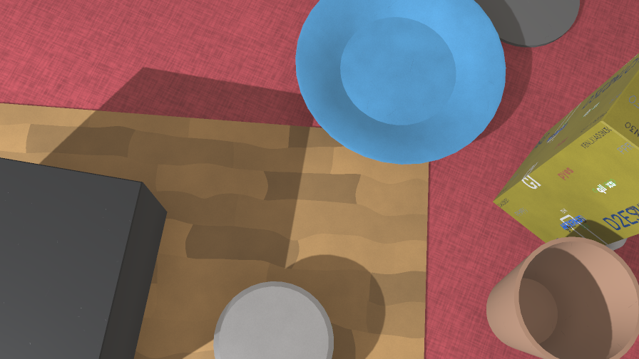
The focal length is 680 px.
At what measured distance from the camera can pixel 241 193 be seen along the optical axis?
54.0 cm

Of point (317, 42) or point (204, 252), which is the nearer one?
point (204, 252)

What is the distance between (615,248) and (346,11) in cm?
28.8

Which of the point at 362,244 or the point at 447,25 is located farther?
the point at 447,25

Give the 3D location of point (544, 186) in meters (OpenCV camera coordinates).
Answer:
(0.153, 0.005, 0.465)

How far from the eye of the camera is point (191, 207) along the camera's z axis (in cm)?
53.5

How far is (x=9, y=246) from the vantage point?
1.398ft

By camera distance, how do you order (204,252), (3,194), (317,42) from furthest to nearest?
(317,42)
(204,252)
(3,194)

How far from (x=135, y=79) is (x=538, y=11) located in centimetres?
34.7

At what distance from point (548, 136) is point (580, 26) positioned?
128 mm

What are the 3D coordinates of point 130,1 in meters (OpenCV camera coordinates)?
(-0.160, -0.151, 0.579)

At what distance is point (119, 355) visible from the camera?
0.459 metres

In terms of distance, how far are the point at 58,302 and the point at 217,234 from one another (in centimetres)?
14.2

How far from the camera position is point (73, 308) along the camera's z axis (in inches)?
16.48

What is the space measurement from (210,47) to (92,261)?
0.732ft

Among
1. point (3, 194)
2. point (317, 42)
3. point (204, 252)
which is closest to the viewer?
point (3, 194)

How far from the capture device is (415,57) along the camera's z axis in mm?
573

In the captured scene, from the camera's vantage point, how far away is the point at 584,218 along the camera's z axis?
46.3cm

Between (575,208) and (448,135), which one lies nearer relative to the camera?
(575,208)

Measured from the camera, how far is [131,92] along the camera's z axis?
0.558m

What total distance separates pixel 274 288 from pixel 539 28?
31.9 centimetres

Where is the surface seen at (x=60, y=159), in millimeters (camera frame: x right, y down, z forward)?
(-204, -15, 540)

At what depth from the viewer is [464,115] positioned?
1.814 feet
